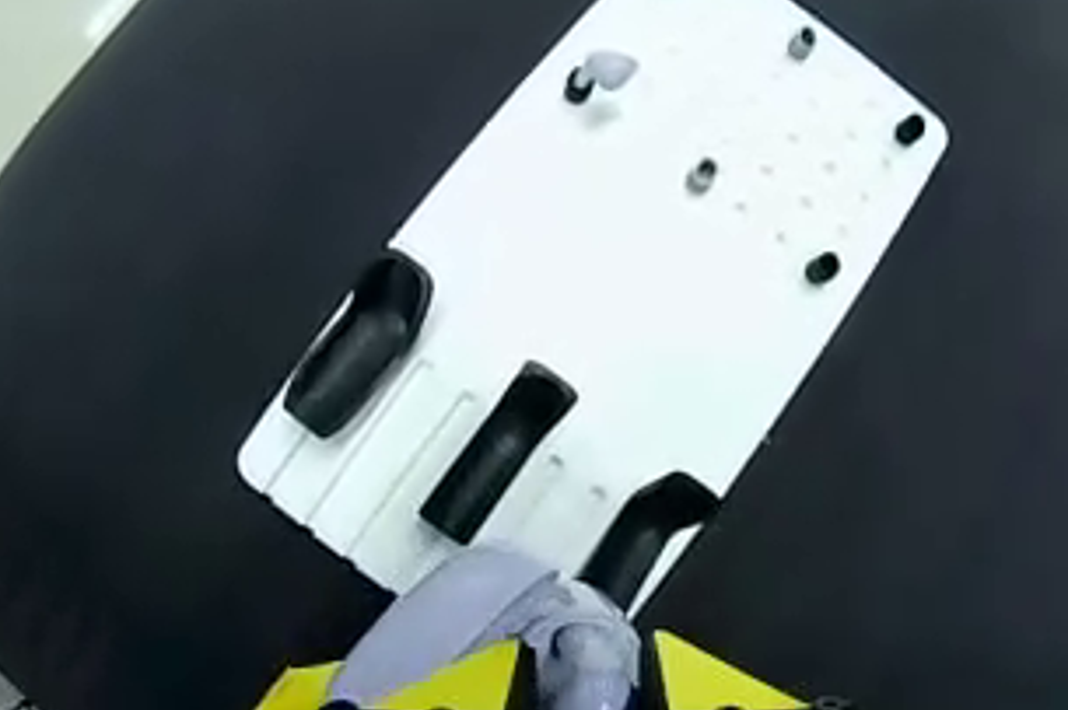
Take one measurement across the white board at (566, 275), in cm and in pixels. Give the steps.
Physical size ≈ 15.7 cm
Edges: (443, 183), (770, 430)
Size in the image = √((770 − 443)² + (430 − 183)²) = 410 px
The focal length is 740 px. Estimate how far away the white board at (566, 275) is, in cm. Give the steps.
Distance = focal length × physical size / size in the image = 740 × 15.7 / 410 = 28.3 cm
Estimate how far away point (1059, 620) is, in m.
0.302
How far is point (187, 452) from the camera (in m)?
0.259
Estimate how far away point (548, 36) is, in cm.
28.5
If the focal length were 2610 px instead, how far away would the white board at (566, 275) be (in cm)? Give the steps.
Distance = focal length × physical size / size in the image = 2610 × 15.7 / 410 = 99.9 cm
